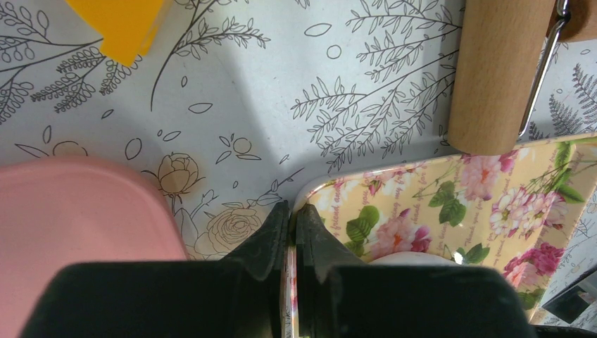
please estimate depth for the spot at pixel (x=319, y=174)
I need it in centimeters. 15cm.
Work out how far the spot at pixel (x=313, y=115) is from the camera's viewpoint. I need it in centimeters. 13cm.
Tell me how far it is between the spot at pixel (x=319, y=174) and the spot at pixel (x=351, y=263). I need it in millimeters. 77mm.
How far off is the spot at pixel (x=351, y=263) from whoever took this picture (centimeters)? 7cm.
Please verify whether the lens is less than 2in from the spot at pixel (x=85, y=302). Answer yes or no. Yes.
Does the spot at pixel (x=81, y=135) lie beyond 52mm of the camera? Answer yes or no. Yes.
